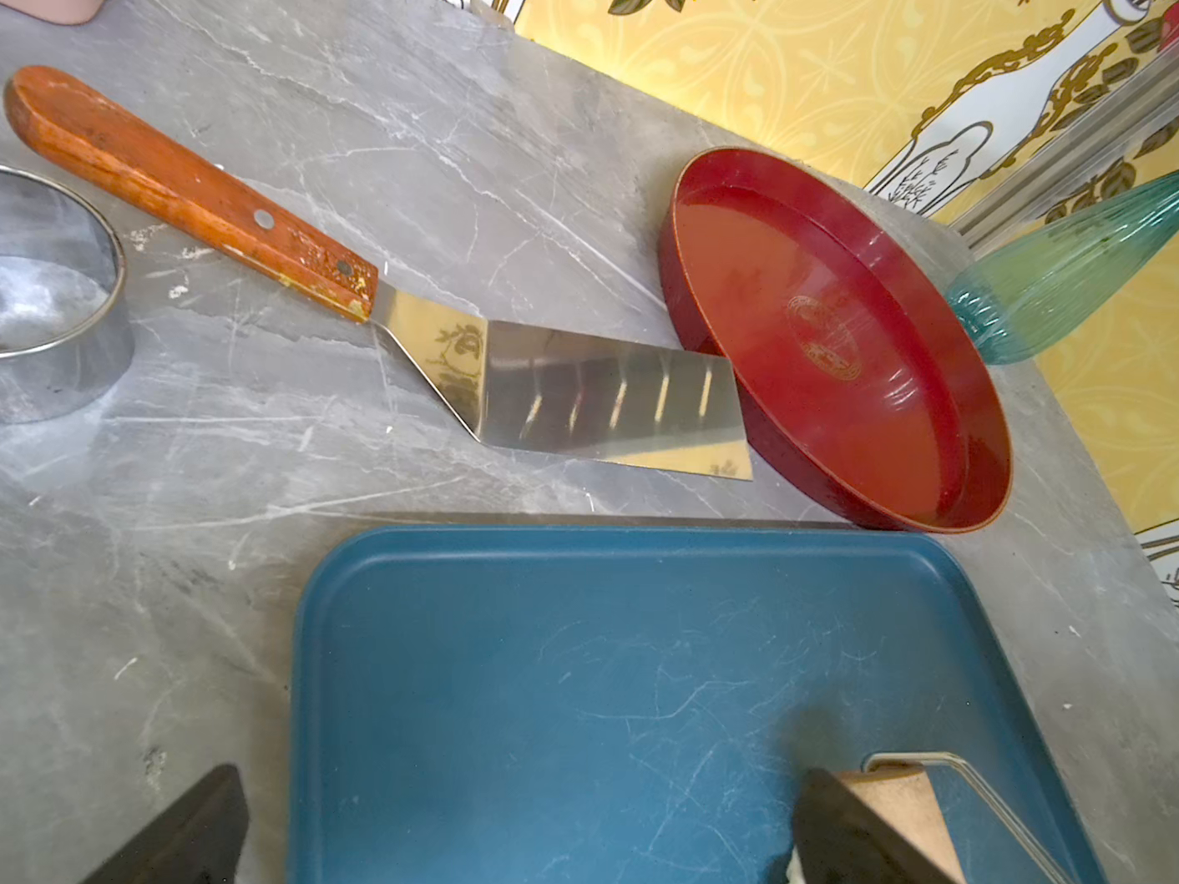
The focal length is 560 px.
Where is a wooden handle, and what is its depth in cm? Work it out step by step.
Position in the image: (80, 130)
Edge pixels: (172, 225), (211, 163)
Size in the image = √((211 − 172)² + (225 − 163)²) = 73 px
True size ≈ 2.4 cm
Depth = focal length × true size ÷ size in the image = 560 × 2.4 ÷ 73 = 18.4 cm
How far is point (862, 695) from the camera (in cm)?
27.6
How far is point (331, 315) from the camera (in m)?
0.249
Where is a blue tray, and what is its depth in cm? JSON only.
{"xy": [575, 700], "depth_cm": 21.6}
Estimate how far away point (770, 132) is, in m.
0.554
